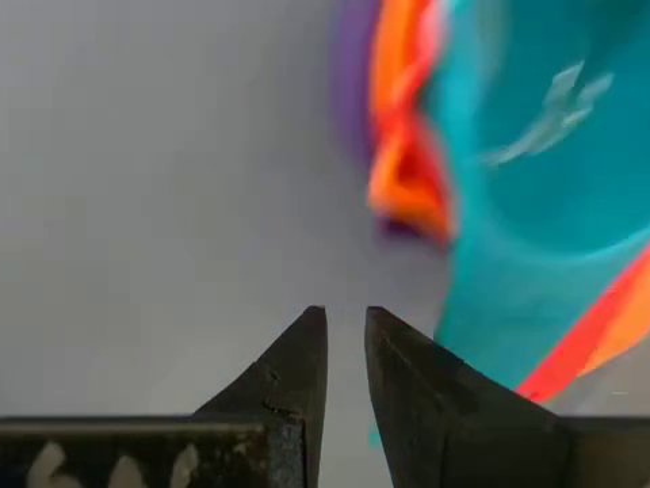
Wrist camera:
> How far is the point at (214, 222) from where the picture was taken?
The depth is 14.4 cm.
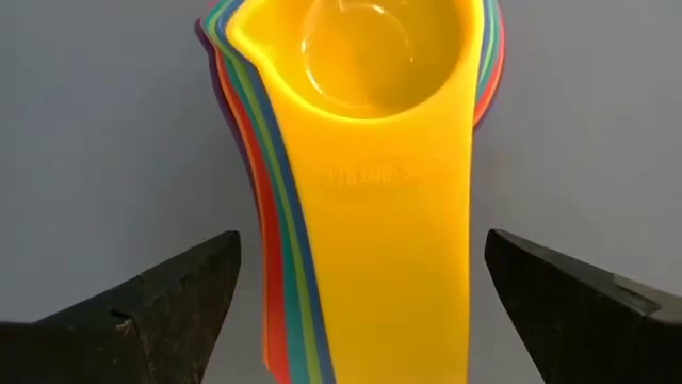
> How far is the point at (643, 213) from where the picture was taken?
The depth is 14.5 cm.
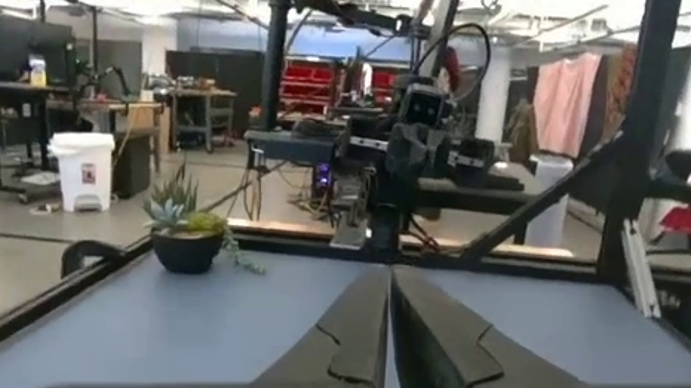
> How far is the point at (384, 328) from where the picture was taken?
The depth is 7.5 cm.
